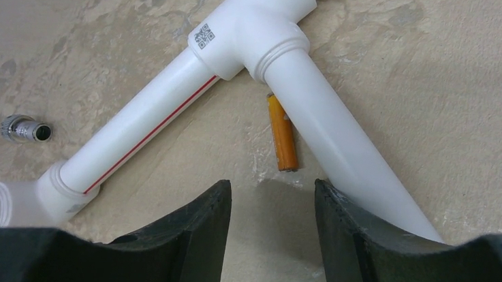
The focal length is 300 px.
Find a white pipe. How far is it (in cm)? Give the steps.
Position in the image: (355, 167)
Edge pixels: (326, 173), (371, 141)
Span in the image = sqrt((371 - 326)**2 + (173 - 141)**2) = 55 px
True span ~ 2.5 cm
Distance = focal length * true span / span in the image = 300 * 2.5 / 55 = 13.6 cm
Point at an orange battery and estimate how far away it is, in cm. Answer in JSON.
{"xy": [281, 124], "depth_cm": 15.8}
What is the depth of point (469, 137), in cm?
13.3
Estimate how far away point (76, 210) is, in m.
0.20
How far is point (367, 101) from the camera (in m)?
0.15
